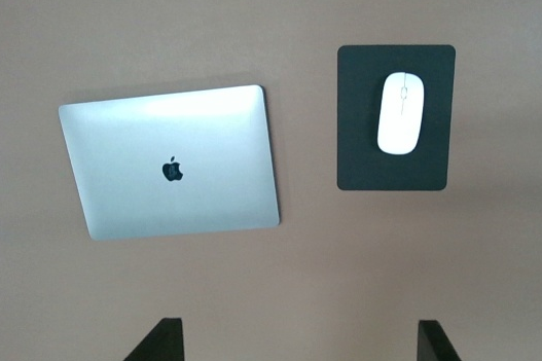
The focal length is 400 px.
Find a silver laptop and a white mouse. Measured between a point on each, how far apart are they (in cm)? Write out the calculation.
Silver laptop: at (176, 164), depth ≈ 59.4 cm
White mouse: at (402, 98), depth ≈ 53.9 cm
Gap in the image plane ≈ 33.8 cm
Depth gap = 59.4 - 53.9 = 5.5 cm
Distance = √(gap in the image plane² + depth gap²) = √(33.8² + 5.5²) = 34.2 cm
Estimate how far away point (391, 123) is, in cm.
54.9
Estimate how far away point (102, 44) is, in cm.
56.3
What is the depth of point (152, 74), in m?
0.572
